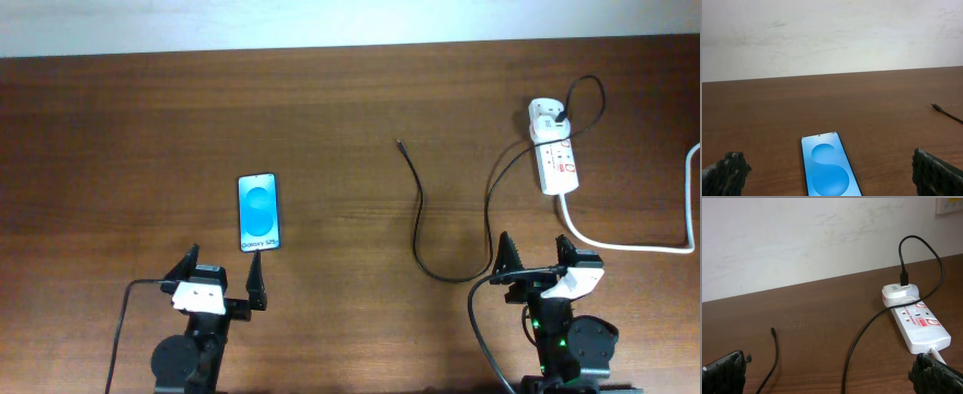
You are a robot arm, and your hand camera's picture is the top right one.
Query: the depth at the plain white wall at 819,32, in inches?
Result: Approximately 21.9 inches.
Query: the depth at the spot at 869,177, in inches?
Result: Approximately 10.9 inches.
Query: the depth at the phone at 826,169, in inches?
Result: Approximately 11.1 inches.
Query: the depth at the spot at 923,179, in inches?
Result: Approximately 3.4 inches.
